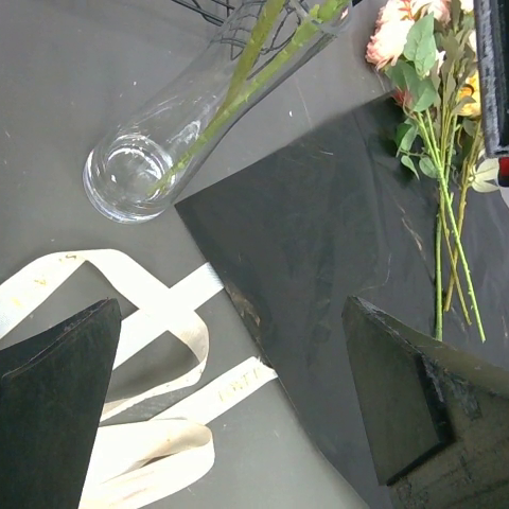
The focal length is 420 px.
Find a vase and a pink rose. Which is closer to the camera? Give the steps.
Vase: at (208, 105), depth ≈ 21.2 cm
Pink rose: at (385, 47), depth ≈ 49.5 cm
Compare the depths: 21.2 < 49.5
Closer to the camera: vase
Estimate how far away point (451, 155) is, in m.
0.545
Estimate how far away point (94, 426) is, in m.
0.124
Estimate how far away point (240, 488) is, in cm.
32.2
